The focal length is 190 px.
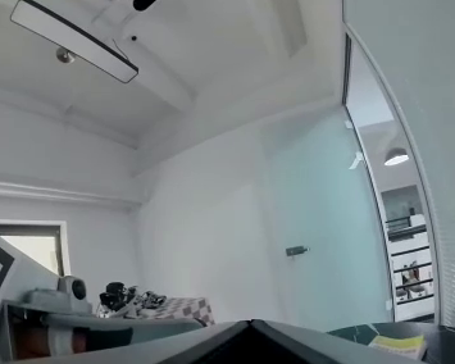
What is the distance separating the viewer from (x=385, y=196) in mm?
2218

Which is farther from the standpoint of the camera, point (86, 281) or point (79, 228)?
point (79, 228)

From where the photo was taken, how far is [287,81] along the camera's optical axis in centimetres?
219.7

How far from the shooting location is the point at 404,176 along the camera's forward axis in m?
2.170

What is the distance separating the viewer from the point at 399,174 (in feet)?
7.240

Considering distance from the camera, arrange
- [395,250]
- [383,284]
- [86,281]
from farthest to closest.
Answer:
[86,281] → [395,250] → [383,284]

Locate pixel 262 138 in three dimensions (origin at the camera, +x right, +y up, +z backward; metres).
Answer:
(0.370, 0.479, -2.129)

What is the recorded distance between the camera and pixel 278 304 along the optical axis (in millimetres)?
1559

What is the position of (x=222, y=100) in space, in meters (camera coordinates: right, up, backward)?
(-0.082, 1.081, -2.582)

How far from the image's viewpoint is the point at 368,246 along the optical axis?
135.1 cm

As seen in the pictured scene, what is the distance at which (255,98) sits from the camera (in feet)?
7.678

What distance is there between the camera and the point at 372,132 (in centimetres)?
198.0

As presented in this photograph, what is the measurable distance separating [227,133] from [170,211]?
121.2 cm

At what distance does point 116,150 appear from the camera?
293.3 centimetres

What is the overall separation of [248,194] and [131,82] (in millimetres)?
2062

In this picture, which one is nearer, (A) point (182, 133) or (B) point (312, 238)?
(B) point (312, 238)

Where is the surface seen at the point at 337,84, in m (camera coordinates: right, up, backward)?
(0.989, 0.972, -1.616)

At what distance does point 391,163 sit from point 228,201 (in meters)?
2.439

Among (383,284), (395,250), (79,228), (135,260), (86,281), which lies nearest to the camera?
(383,284)

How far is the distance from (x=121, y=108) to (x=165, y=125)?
0.696 meters

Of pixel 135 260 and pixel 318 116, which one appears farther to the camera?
pixel 135 260

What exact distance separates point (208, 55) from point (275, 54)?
33.58 inches

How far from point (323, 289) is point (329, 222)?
0.636 m
